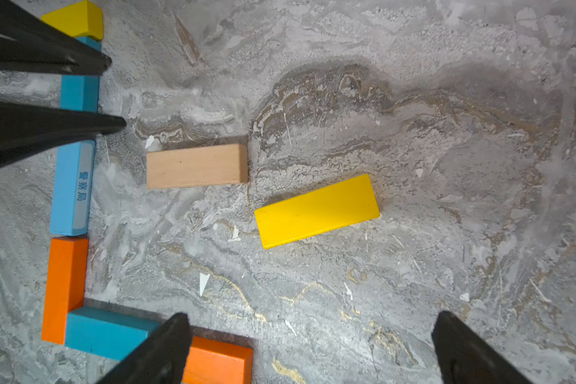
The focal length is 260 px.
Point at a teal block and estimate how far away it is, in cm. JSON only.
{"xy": [104, 333], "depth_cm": 22.5}
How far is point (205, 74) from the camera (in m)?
0.23
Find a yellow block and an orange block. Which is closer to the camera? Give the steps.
Yellow block: at (340, 205), depth ≈ 18.6 cm
Orange block: at (68, 249), depth ≈ 24.0 cm
Compare the depths: 18.6 < 24.0
Closer: yellow block
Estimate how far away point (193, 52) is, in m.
0.24
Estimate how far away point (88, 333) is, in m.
0.23
